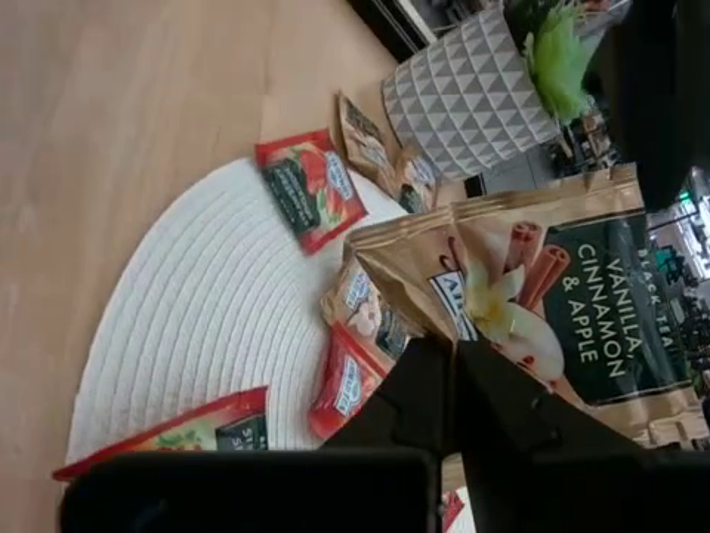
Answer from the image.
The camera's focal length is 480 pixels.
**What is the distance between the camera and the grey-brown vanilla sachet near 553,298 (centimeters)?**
~10.9 cm

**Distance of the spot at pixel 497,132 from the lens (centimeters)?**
~40.7 cm

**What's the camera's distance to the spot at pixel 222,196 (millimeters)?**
~234 mm

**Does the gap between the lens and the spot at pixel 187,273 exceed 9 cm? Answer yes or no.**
Yes

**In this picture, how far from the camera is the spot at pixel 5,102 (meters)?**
~0.171 m

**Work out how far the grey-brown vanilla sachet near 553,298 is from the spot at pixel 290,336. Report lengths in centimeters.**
~15.2 cm

